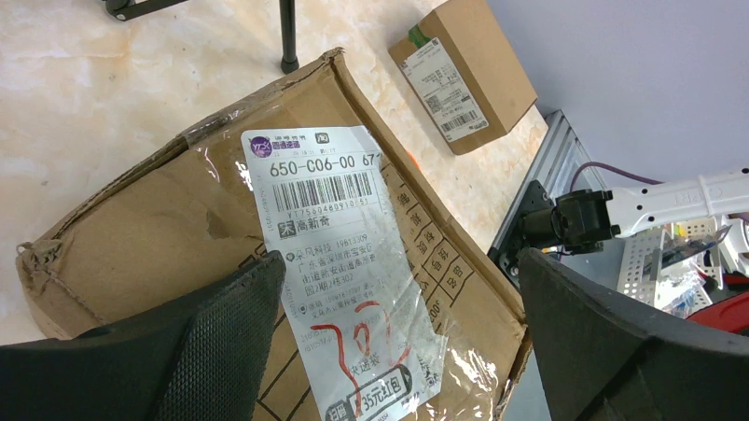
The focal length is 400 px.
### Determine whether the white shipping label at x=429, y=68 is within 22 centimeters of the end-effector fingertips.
Nope.

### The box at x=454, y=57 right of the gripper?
Yep.

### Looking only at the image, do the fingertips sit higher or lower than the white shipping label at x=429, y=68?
Lower.

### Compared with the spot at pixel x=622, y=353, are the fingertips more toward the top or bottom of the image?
Top.

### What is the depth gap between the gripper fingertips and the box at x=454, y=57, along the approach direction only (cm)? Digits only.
37.9

